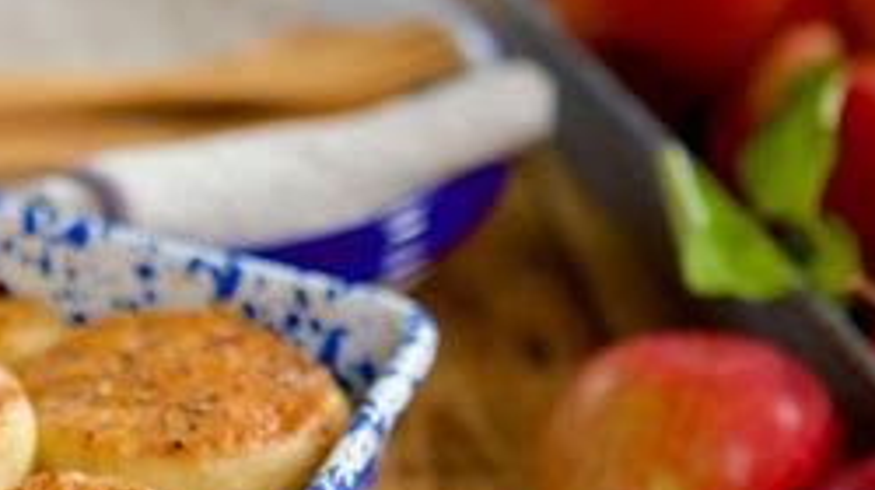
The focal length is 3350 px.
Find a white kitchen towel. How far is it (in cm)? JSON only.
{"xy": [316, 166], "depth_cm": 89.7}
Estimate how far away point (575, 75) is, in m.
0.969
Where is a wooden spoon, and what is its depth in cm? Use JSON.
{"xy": [103, 99], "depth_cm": 96.5}
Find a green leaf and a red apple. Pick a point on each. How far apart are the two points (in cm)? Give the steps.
Green leaf: at (796, 148), depth ≈ 85.6 cm
Red apple: at (680, 470), depth ≈ 80.6 cm
Gap in the image plane ≈ 9.1 cm
Depth gap = 85.6 - 80.6 = 5.0 cm
Straight-line distance = sqrt(gap in the image plane^2 + depth gap^2) = sqrt(9.1^2 + 5.0^2) = 10.4 cm
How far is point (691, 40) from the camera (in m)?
0.965
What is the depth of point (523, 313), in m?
0.961
